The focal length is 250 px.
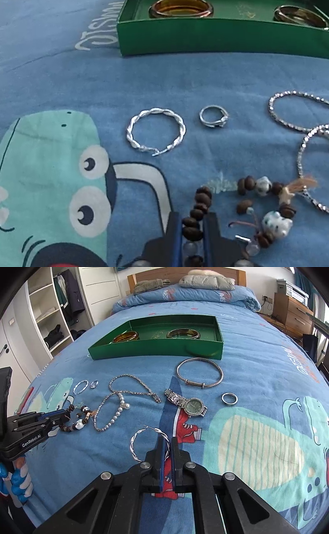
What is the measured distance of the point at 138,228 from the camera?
0.13m

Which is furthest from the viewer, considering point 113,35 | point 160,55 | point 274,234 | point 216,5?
point 216,5

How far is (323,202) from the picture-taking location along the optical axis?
0.12 m

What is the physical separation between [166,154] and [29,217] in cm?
10.1

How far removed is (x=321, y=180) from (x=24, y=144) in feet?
0.71

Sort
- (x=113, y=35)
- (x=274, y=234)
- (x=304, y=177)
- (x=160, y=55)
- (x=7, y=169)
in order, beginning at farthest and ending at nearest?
(x=113, y=35) > (x=160, y=55) > (x=7, y=169) > (x=304, y=177) > (x=274, y=234)

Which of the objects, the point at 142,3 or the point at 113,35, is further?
the point at 142,3

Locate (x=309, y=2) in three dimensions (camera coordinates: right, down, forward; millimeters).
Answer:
(245, -239, 333)

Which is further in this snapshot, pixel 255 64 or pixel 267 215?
pixel 255 64

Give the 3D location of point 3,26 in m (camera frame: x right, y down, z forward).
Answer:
(-0.314, -0.209, 0.366)

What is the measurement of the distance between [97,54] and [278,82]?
171 millimetres

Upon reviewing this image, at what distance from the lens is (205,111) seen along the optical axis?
0.577 feet

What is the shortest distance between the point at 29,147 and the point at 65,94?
0.06m

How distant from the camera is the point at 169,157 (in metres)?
0.15

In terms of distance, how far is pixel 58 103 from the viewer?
0.639 feet

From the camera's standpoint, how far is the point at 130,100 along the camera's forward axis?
0.618 ft

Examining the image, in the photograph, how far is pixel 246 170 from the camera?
145 mm

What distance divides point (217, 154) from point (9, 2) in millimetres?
695

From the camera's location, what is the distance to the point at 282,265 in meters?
0.11

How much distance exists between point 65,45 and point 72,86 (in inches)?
3.31

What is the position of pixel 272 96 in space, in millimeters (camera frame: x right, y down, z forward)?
(85, -31, 180)

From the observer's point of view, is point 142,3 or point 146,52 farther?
point 142,3

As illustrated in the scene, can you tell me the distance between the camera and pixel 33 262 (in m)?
0.12
